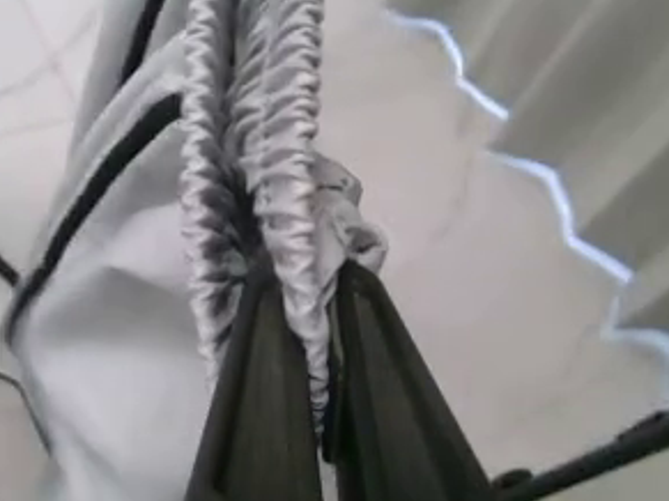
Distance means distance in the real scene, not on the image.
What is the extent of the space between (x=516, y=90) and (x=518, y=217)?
270 millimetres

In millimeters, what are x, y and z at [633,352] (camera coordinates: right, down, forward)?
(539, 189, 1408)

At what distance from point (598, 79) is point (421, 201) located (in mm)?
369

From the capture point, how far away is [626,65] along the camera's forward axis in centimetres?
134.4

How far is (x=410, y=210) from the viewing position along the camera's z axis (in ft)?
4.666

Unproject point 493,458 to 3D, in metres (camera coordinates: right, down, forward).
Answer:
(0.251, 0.334, 1.203)

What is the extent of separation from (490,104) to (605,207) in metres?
0.342

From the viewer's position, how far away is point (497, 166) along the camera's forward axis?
1.549 meters

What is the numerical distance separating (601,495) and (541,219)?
53.6 cm

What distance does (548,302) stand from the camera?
1.408 m

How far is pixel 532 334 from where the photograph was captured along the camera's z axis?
1.357 m

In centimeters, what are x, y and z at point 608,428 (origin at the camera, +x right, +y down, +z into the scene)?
(46.2, 30.5, 130.4)

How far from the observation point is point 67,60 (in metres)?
1.355

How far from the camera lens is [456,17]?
65.06 inches

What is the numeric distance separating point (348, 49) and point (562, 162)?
490 mm

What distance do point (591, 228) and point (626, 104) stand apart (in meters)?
0.235

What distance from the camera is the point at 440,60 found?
166.5 cm

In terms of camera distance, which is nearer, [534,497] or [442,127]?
[534,497]

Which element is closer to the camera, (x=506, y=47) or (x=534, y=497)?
(x=534, y=497)

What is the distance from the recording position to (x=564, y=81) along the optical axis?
141.7 cm
